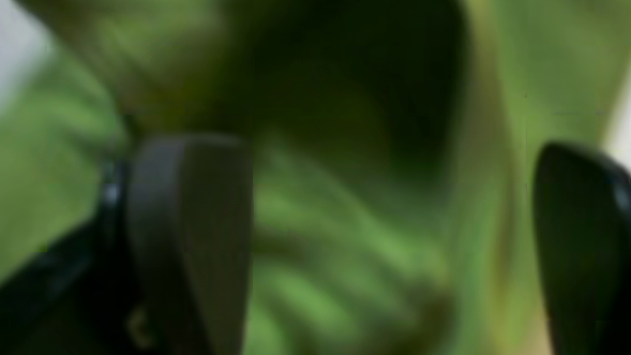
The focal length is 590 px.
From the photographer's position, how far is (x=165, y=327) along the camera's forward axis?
0.08 m

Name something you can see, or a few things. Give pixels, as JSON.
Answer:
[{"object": "blurred T-shirt", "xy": [347, 311]}]

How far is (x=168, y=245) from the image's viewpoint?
0.08 m

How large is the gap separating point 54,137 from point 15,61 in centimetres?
4.4

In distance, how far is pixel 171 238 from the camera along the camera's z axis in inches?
3.11

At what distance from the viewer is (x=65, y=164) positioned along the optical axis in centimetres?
22.7

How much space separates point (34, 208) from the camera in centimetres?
22.2

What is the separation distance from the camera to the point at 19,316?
0.07 metres

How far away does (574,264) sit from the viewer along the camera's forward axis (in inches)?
3.41

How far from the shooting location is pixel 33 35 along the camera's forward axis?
25.6 cm

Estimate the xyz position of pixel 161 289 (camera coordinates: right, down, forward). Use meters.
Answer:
(-0.020, 0.015, 0.081)

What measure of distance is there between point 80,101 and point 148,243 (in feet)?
0.56

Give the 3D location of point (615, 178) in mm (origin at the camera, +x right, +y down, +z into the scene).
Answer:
(41, 0, 76)

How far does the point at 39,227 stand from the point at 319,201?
101mm
